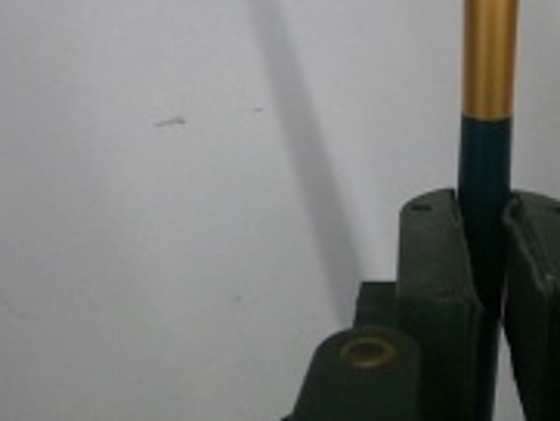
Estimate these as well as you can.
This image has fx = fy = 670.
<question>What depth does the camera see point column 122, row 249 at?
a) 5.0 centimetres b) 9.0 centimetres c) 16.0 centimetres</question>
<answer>c</answer>
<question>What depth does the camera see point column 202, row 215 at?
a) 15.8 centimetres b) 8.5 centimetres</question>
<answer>a</answer>
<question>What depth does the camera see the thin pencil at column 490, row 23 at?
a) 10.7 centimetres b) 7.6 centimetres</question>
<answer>b</answer>
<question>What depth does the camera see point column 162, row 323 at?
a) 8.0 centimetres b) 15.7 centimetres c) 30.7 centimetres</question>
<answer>b</answer>
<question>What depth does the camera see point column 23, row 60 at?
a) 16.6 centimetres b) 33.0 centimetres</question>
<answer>a</answer>
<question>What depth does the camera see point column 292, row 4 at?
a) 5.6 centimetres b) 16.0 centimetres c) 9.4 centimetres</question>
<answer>b</answer>
